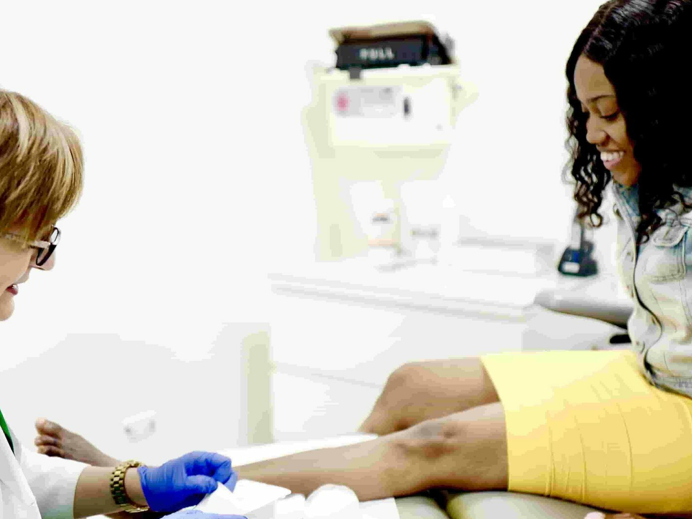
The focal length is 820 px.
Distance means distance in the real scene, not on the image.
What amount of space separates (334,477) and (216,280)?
4.28 feet

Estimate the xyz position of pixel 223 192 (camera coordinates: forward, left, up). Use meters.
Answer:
(2.51, 0.38, 0.21)

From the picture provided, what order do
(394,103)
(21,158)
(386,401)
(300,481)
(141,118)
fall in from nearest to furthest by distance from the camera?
(21,158), (300,481), (386,401), (141,118), (394,103)

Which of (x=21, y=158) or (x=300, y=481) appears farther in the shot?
(x=300, y=481)

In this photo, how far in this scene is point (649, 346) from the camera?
4.73 feet

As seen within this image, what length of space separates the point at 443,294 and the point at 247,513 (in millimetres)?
1189

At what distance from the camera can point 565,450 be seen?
4.41ft

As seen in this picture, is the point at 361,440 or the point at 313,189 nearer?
the point at 361,440

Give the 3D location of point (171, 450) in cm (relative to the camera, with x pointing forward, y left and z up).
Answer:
(245, 53, -58)

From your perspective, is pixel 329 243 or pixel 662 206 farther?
pixel 329 243

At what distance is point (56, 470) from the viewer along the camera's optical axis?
1192 millimetres

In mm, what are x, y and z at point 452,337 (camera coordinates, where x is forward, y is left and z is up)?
(2238, -286, -212)

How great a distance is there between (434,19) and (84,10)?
3.44 ft

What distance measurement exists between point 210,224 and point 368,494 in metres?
1.34

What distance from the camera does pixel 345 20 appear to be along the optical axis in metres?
2.78

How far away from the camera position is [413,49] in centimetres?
247

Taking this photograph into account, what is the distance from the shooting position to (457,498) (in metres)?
1.37

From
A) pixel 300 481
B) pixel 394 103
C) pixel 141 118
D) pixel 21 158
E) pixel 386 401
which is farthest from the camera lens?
pixel 394 103

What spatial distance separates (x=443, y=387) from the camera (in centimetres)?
158

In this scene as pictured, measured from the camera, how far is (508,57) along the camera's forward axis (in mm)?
2601

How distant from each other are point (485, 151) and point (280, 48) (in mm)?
749

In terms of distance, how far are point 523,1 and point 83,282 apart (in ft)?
5.11

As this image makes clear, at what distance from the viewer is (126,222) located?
7.28ft
